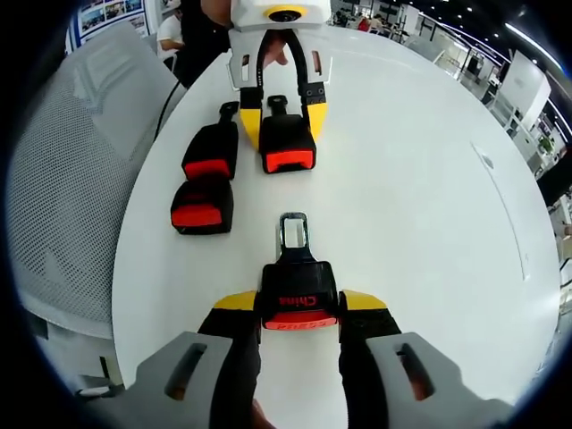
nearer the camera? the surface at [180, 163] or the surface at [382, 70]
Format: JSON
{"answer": "surface at [180, 163]"}
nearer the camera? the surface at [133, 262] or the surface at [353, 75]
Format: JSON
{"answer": "surface at [133, 262]"}
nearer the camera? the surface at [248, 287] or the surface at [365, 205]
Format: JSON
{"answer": "surface at [248, 287]"}
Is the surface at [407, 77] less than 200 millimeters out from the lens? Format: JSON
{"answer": false}
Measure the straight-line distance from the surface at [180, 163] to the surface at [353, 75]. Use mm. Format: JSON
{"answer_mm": 375}
